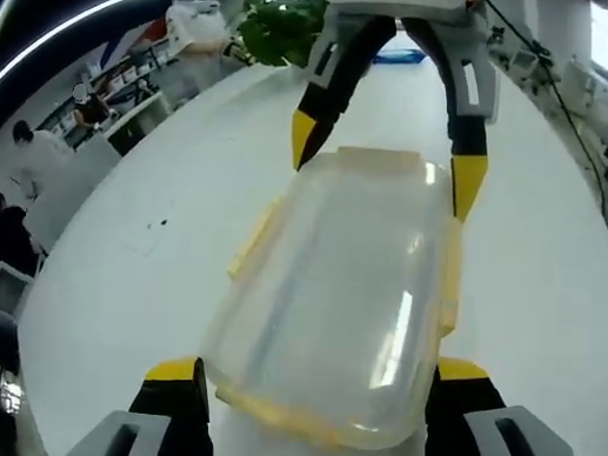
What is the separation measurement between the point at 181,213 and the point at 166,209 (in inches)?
1.82

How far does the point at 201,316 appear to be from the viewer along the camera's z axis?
0.202 metres

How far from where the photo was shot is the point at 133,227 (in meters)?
0.342

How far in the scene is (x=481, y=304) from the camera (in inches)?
5.68

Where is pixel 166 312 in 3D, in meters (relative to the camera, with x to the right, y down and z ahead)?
(-0.141, 0.082, 0.215)

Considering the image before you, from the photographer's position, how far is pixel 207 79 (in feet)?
3.634

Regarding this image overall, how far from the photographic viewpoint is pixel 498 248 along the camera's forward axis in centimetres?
16.7

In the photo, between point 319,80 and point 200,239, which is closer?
point 319,80

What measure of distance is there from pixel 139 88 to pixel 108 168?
12.671ft

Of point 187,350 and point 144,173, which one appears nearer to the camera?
point 187,350

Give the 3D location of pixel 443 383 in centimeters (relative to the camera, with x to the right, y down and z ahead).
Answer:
(5.8, 6.5, 7.7)

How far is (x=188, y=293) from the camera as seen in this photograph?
8.80 inches

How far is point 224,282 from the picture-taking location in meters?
0.220

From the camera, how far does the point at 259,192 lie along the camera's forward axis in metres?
0.295

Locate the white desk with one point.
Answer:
(543, 292)

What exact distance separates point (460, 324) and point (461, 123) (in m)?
0.133

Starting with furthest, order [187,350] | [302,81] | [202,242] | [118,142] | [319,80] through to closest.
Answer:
[118,142] → [302,81] → [202,242] → [187,350] → [319,80]

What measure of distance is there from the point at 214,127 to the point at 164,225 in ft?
1.002
